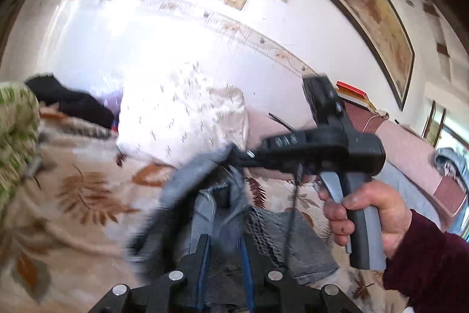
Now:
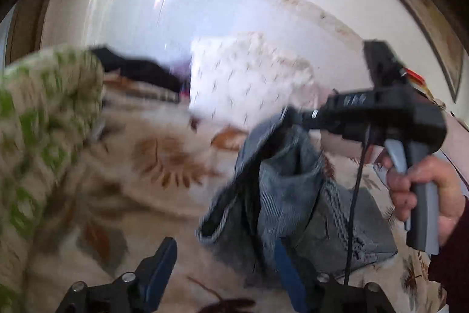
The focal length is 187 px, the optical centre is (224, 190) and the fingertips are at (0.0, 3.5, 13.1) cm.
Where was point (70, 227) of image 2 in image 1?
[6, 259]
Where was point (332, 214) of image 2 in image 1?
[255, 242]
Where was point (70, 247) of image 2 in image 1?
[6, 277]
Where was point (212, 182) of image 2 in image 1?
[128, 218]
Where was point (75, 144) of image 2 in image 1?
[13, 180]
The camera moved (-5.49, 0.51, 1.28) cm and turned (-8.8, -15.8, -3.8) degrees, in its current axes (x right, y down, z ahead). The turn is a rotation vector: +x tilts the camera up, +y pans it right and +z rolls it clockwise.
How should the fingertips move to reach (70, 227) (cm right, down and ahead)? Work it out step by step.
Same point in image 1: (6, 259)
Lens distortion: too large to triangulate
Depth ≈ 13.3 cm
Right of the camera ≈ -15.0 cm
Down from the camera ≈ 3.6 cm
From the fingertips = (right, down, depth) − fingertips = (-15.0, 3.6, 13.3) − (0.0, 3.5, 13.1) = (-15.0, 0.1, 0.2) cm
Between the fingers? no
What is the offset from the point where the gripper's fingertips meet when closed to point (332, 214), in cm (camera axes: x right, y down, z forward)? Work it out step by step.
Same point in image 1: (255, 242)
Lens distortion: too large to triangulate
Depth ≈ 28.2 cm
Right of the camera ≈ 18.6 cm
Down from the camera ≈ 4.2 cm
From the fingertips = (right, down, depth) − fingertips = (18.6, 4.2, 28.2) − (0.0, 3.5, 13.1) = (18.6, 0.7, 15.1) cm
Between the fingers? no
